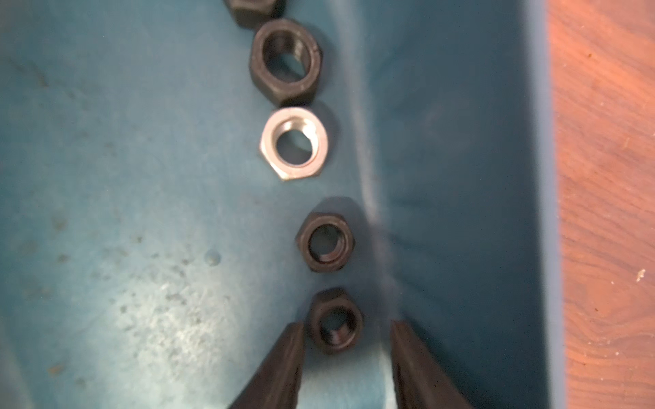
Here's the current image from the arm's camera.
Depth reading at the black nut seen at (280, 37)? -> The camera is 9 centimetres from the black nut seen at (280, 37).
check: width of the black nut seen at (280, 37) < 4 centimetres? -> yes
How far is the shiny silver nut seen at (287, 120) from where the picture was taken? -> About 9 centimetres.
Ignore everything else; how wide is the shiny silver nut seen at (287, 120)? -> That'd be about 3 centimetres.
